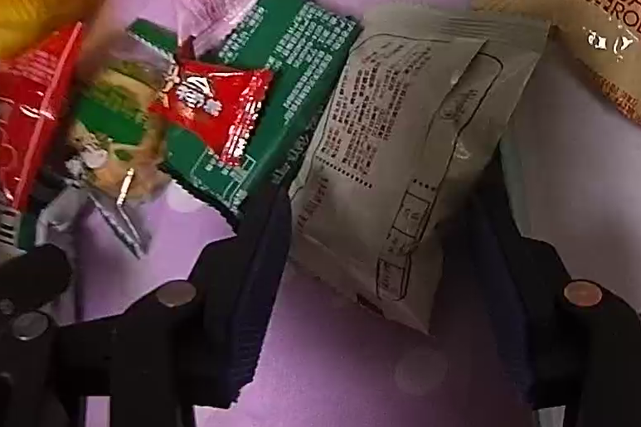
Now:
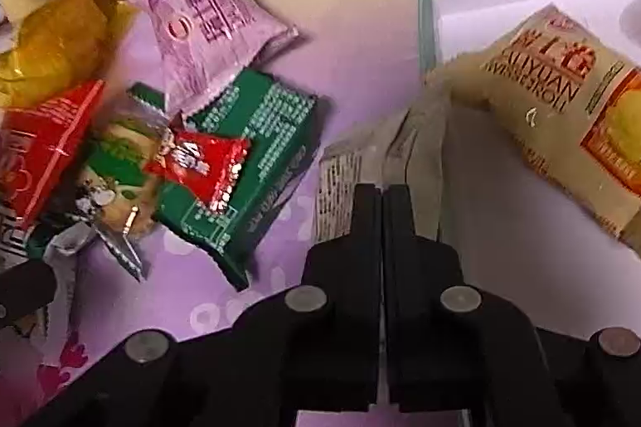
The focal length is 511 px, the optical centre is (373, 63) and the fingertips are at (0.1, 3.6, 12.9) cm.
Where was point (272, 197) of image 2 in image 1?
[302, 142]
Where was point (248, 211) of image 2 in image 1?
[270, 161]
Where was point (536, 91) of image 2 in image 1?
[616, 12]
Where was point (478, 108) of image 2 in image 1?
[546, 37]
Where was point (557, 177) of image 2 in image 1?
out of view
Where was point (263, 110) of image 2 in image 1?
[292, 35]
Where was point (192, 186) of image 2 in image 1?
[202, 132]
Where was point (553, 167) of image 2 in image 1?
out of view
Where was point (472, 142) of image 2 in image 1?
[538, 78]
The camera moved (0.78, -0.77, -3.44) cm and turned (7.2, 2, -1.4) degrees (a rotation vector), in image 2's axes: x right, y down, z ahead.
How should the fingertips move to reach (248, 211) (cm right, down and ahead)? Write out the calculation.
In image 1: (270, 161)
Lens distortion: too large to triangulate
Depth ≈ 17.4 cm
Right of the camera ≈ -4.5 cm
Down from the camera ≈ 5.3 cm
Offset = (right, down, depth) - fingertips = (-4.5, 5.3, 17.4) - (0.1, 3.6, 12.9) = (-4.6, 1.7, 4.5) cm
Would the fingertips close on that exact spot? no
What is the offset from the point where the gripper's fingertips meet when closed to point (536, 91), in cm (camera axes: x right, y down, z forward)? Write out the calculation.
In image 1: (616, 12)
Lens distortion: too large to triangulate
Depth ≈ 16.3 cm
Right of the camera ≈ 5.4 cm
Down from the camera ≈ 0.9 cm
Offset = (right, down, depth) - fingertips = (5.4, 0.9, 16.3) - (0.1, 3.6, 12.9) = (5.3, -2.7, 3.4) cm
Would the fingertips close on that exact spot? no
